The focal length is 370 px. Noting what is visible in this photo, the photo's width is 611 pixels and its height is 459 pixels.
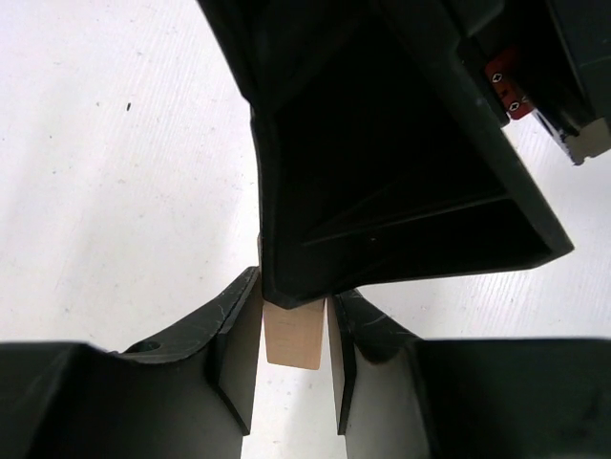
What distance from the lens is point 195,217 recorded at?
336 millimetres

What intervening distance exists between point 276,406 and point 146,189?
8.89 inches

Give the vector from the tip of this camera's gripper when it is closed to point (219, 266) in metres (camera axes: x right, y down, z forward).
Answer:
(-0.074, 0.012, 0.183)

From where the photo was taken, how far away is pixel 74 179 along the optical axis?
0.344 m

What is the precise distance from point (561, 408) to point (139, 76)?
0.397 meters

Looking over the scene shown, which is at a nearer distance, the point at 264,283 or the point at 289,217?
the point at 289,217

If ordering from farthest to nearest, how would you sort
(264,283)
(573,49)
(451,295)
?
(451,295) → (264,283) → (573,49)

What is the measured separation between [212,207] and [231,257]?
4.8 cm

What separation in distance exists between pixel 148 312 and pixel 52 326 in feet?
0.299

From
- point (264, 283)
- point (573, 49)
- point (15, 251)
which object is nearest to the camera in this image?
point (573, 49)

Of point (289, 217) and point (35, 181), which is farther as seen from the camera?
point (35, 181)

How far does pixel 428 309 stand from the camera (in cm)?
32.1

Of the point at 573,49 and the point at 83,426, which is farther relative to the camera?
the point at 573,49

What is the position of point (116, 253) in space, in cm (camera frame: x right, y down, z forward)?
(-17.4, 1.7, 33.8)

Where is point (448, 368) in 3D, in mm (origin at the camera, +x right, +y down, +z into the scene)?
(12, 12, 32)

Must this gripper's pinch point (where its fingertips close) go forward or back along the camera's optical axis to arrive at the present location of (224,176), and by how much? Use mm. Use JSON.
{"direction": "forward", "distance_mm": 187}

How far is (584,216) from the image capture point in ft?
1.043

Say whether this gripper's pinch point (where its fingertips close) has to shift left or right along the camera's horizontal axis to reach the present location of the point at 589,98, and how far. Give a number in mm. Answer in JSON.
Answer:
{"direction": "right", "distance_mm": 54}

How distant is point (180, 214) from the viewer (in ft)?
1.106

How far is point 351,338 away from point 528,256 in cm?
4.1

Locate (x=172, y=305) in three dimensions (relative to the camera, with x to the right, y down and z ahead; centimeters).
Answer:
(-12.2, 6.3, 33.3)

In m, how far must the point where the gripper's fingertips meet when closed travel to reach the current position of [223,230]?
0.198

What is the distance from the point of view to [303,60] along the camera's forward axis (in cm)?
5.9

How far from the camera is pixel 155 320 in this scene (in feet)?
1.093

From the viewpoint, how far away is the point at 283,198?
0.266 feet

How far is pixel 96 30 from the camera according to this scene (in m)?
0.351

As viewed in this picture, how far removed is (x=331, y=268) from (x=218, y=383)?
4.2cm
